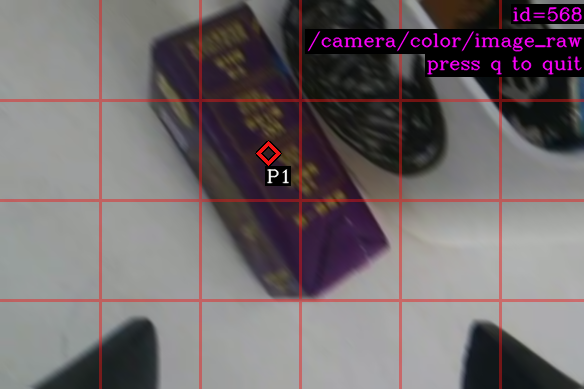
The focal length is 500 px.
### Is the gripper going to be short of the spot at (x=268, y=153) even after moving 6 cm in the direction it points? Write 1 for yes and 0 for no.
0

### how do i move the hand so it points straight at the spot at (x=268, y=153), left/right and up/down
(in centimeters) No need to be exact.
left 1 cm and up 4 cm

